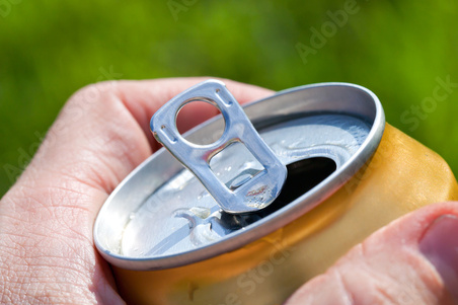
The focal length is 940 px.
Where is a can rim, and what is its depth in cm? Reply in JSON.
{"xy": [263, 222], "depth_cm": 14.0}
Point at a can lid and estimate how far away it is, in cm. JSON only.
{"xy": [198, 219], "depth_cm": 16.0}
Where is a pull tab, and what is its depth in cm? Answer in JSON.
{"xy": [205, 153], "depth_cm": 16.0}
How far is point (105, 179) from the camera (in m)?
0.197
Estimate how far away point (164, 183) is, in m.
0.180
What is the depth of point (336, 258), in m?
0.146
